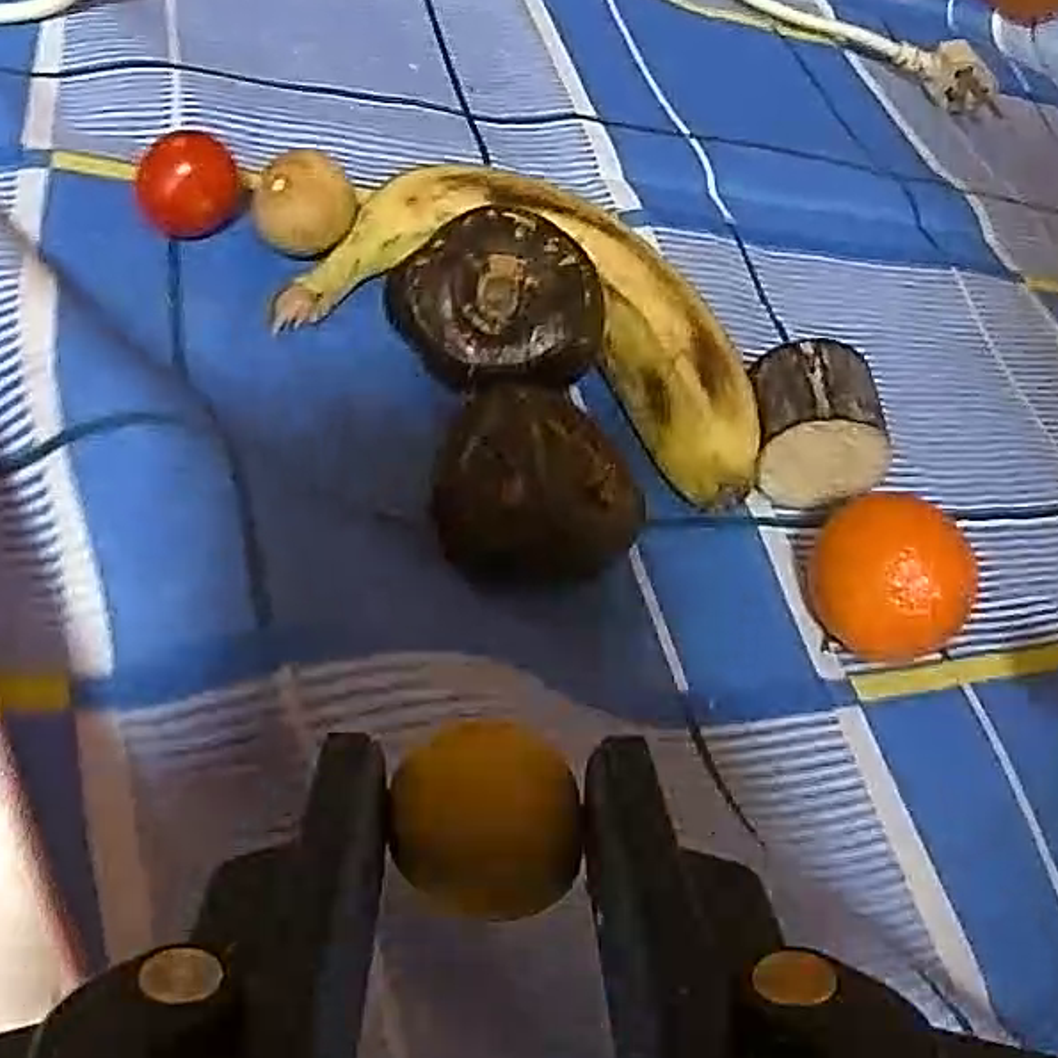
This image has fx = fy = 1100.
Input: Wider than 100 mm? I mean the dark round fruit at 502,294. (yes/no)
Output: No.
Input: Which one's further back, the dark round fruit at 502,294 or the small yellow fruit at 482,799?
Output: dark round fruit
